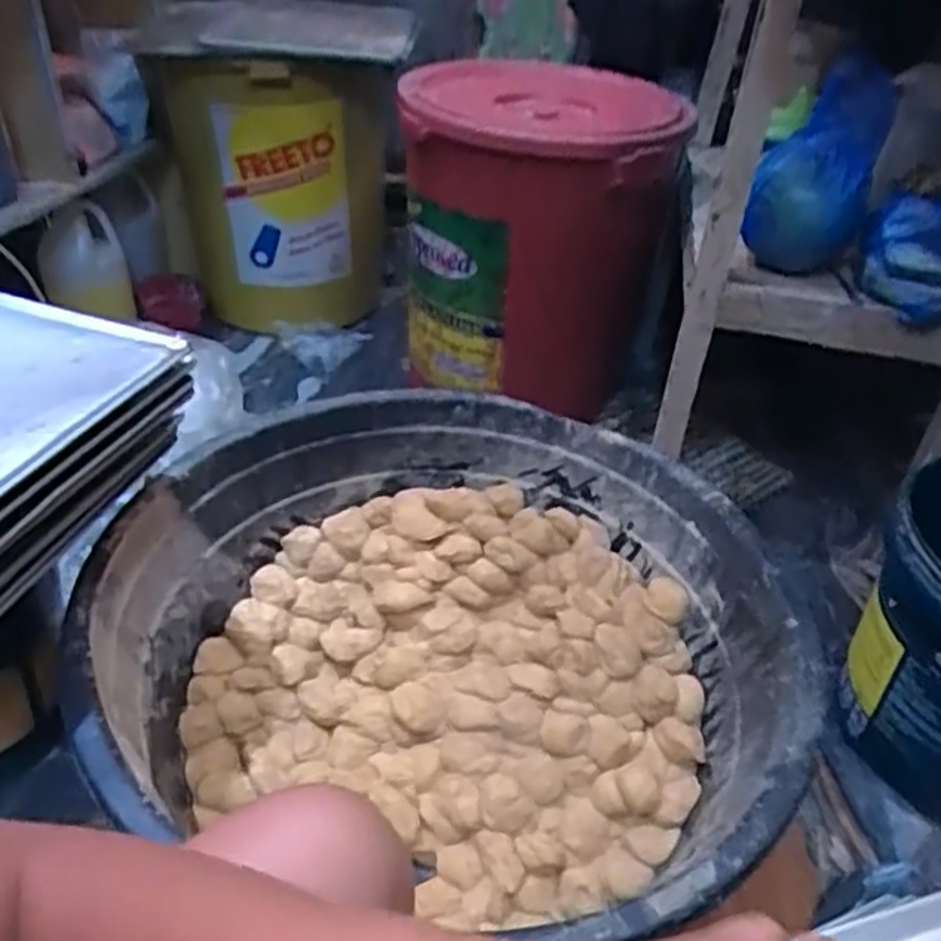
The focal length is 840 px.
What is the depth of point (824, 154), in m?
0.88
